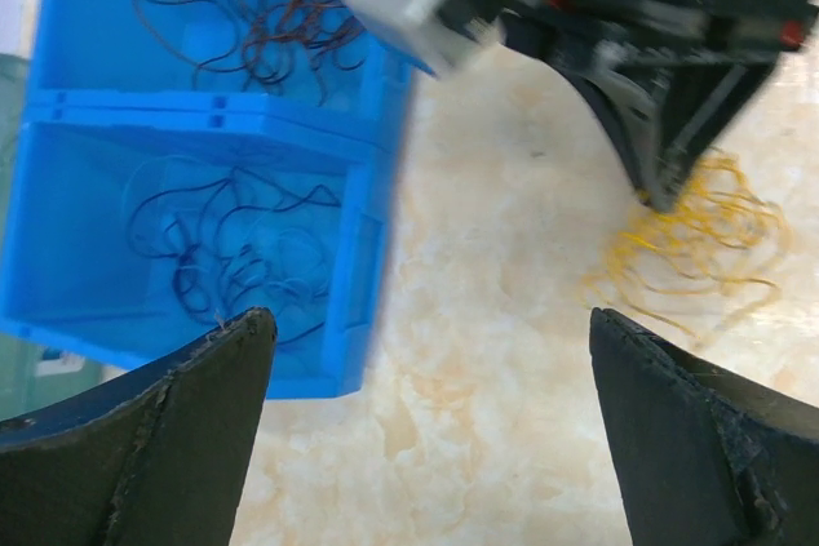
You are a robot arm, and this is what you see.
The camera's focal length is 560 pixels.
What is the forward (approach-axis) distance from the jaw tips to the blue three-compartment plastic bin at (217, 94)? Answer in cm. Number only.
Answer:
17.9
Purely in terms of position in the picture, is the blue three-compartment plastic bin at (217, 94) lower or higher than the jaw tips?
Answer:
higher
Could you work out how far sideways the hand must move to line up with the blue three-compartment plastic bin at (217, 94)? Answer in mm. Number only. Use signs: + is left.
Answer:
116
